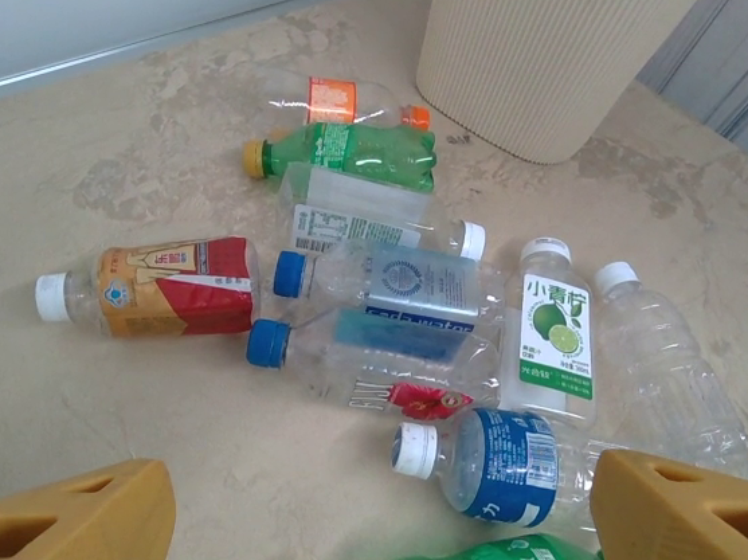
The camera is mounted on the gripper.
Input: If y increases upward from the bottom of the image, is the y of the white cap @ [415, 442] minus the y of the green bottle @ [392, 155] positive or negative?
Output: negative
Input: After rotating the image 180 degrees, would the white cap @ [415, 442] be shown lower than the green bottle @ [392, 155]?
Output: no
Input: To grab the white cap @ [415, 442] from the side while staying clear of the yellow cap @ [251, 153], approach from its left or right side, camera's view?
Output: right
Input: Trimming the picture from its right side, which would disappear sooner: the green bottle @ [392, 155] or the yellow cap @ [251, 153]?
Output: the green bottle
